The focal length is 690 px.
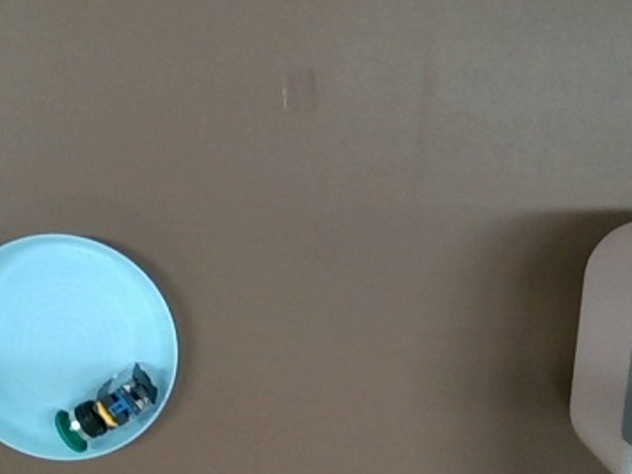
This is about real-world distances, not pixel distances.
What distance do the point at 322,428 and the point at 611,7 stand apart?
0.388 meters

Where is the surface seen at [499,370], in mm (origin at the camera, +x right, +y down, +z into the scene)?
(150, 111, 579)

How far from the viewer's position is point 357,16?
0.532m

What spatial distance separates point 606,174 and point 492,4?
6.20 inches

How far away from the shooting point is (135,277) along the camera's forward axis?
52.3 centimetres

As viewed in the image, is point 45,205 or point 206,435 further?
point 206,435

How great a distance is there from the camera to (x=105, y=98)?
0.514 m

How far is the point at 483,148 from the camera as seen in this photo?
0.555 metres

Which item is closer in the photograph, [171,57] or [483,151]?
[171,57]

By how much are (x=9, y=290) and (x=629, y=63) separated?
0.505 m

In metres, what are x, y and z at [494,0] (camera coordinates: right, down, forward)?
(0.128, -0.171, 0.543)

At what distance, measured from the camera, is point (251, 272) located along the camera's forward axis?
0.544m

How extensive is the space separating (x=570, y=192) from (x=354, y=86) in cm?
18.9

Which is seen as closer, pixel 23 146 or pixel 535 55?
pixel 23 146

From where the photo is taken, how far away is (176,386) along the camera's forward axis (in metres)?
0.547

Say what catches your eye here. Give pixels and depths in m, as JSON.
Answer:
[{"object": "blue plate", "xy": [31, 334], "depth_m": 0.525}]

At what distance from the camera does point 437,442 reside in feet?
1.906

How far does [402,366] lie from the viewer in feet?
1.865
